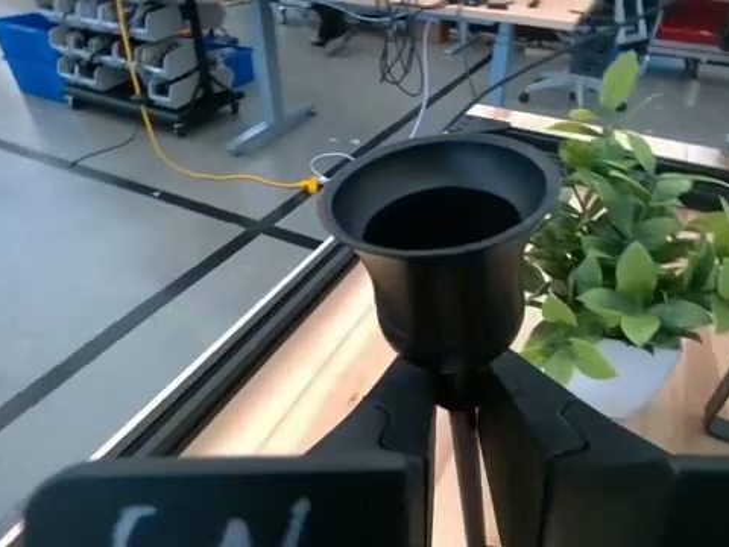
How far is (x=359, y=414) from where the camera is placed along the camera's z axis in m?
0.071

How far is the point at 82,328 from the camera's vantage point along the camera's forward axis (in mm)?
1558

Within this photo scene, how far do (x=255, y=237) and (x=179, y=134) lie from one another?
3.563ft

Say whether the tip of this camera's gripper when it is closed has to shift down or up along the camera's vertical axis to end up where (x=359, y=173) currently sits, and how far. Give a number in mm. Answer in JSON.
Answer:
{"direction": "up", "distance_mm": 38}

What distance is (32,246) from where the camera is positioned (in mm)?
1901

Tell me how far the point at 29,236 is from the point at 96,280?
0.442 meters

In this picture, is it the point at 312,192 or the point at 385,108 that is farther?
the point at 385,108

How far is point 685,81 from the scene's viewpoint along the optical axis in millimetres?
3488

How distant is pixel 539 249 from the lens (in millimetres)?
235

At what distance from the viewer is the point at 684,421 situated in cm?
27.0

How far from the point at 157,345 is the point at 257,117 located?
1764 mm

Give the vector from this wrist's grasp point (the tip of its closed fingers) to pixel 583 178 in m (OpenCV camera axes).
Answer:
(0.078, -0.063, 0.105)

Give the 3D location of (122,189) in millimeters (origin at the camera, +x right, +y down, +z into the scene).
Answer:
(-1038, -363, 2227)

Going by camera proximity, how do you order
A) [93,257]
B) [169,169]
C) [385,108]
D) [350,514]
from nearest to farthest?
[350,514] < [93,257] < [169,169] < [385,108]

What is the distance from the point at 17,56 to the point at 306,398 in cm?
359.3

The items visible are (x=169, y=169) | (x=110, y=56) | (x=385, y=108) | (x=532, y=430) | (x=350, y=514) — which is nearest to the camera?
(x=350, y=514)

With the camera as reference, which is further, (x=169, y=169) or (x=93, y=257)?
(x=169, y=169)

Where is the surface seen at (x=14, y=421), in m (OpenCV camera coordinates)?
(-0.866, 0.369, 1.299)

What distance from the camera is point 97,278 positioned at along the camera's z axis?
5.724 ft

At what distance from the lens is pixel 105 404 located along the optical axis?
1326 mm

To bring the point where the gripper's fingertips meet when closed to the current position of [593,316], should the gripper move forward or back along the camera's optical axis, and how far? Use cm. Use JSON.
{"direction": "forward", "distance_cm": 9.5}

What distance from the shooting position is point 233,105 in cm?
295.2

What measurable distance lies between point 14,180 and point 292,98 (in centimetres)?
152.2

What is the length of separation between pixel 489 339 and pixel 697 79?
178.46 inches

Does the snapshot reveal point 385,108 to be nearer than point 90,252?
No

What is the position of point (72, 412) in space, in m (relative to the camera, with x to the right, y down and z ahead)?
(-0.738, 0.354, 1.314)

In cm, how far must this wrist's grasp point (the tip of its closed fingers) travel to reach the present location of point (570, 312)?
11.7
